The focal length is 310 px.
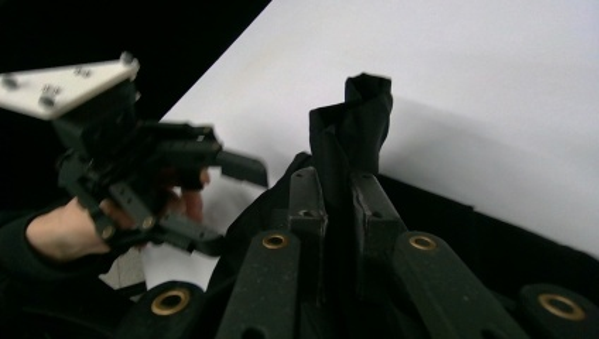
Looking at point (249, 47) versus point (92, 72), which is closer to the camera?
point (92, 72)

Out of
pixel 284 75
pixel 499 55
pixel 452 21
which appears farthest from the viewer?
pixel 284 75

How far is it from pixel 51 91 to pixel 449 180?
9.69 inches

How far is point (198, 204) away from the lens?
0.255 m

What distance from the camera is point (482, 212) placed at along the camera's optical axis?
0.156 meters

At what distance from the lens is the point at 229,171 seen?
0.222 meters

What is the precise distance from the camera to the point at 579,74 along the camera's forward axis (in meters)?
0.164

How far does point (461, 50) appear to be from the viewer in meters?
0.221

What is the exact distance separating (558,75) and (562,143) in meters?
0.046

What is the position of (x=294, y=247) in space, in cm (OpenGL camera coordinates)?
(-0.1, -1.7, -6.8)

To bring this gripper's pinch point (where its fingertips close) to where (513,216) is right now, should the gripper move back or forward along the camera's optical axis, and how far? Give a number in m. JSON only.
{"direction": "forward", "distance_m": 0.035}

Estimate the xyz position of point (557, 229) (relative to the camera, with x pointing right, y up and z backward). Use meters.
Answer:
(0.115, -0.026, -0.135)

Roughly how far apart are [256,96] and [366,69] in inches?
6.03

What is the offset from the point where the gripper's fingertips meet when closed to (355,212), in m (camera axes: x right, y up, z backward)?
(0.007, -0.004, 0.023)

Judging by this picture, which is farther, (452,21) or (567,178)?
(452,21)

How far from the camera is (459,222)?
0.524 feet

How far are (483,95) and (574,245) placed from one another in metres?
0.101

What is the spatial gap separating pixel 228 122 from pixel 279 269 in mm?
346

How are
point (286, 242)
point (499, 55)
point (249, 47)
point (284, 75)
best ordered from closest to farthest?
point (286, 242), point (499, 55), point (284, 75), point (249, 47)

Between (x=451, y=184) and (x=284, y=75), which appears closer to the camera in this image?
(x=451, y=184)

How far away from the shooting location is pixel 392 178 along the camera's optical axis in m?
0.199

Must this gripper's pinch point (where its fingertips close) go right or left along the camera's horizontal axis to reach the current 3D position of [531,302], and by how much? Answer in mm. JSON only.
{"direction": "right", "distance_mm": 32}

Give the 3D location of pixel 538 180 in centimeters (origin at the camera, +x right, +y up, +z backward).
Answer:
(11.8, -0.5, -14.9)

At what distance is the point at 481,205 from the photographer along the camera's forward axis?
15.8cm

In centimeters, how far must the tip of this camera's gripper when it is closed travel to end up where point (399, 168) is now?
10.4

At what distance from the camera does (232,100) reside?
0.416m

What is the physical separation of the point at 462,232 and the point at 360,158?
7.1 centimetres
